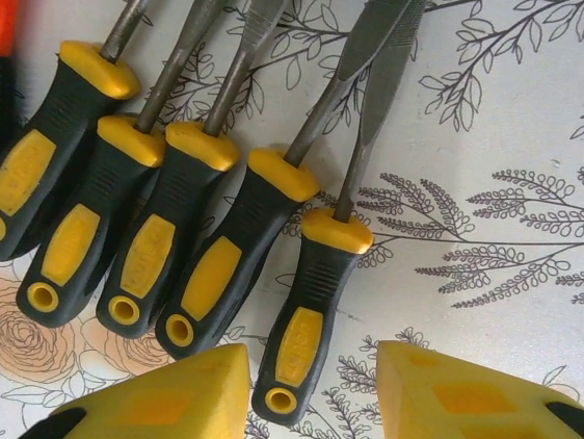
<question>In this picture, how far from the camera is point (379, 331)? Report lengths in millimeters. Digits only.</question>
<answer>109</answer>
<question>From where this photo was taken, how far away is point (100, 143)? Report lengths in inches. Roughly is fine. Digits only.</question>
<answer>4</answer>
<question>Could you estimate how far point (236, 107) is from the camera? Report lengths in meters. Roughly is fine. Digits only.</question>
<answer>0.10</answer>
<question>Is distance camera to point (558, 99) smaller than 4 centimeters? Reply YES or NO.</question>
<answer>NO</answer>
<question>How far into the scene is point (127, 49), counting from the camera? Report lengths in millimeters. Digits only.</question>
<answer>97</answer>
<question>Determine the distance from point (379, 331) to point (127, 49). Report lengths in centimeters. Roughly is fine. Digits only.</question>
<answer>10</answer>
